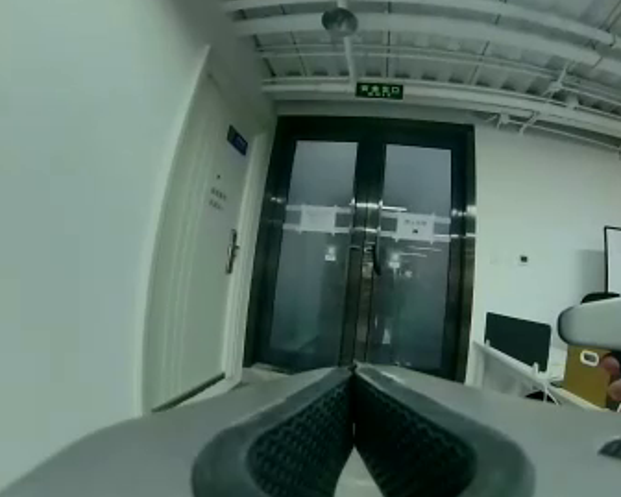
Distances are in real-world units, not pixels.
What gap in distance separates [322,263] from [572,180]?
8.138ft

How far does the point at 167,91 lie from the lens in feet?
3.962

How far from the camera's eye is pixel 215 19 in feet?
4.530

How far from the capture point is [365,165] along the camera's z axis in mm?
2438

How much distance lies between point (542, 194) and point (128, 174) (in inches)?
116.70

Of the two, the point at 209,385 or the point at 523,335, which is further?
the point at 209,385

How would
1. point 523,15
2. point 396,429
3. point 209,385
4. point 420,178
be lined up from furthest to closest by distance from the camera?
point 420,178 > point 209,385 > point 523,15 > point 396,429

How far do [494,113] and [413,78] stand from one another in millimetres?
829

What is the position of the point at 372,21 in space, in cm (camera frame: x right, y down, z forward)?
(34.9, -140.8, 139.0)

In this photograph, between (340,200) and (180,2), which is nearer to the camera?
(180,2)

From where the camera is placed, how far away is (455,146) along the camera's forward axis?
7.446ft

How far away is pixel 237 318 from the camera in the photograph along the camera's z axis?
2.224m

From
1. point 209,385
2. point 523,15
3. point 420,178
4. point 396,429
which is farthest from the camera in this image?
point 420,178

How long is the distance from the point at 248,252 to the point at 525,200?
2439 mm

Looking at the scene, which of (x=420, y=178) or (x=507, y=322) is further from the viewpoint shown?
(x=420, y=178)

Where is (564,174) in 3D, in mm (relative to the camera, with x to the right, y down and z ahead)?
(2329, -668, 1910)

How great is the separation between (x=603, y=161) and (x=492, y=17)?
6.406 feet

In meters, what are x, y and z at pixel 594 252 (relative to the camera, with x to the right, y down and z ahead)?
(2.525, 0.071, 1.774)

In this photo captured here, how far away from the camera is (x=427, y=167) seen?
2.322m

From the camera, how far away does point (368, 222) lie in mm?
2377

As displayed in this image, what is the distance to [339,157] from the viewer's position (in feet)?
8.278

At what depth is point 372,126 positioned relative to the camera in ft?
8.085

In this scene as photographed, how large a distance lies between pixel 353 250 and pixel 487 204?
1.225 metres
